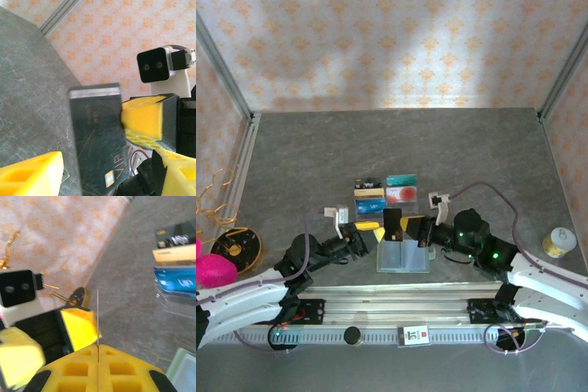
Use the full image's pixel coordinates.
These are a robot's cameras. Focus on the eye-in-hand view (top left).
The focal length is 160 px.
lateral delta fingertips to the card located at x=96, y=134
0.9 centimetres left
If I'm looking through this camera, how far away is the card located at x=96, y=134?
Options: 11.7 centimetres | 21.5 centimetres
11.7 centimetres
